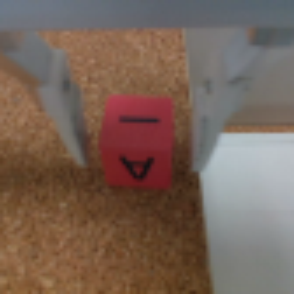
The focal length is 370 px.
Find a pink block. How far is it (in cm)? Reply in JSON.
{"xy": [134, 145], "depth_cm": 17.0}
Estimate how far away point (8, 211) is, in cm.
18.9
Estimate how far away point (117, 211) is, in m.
0.189
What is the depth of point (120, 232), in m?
0.182
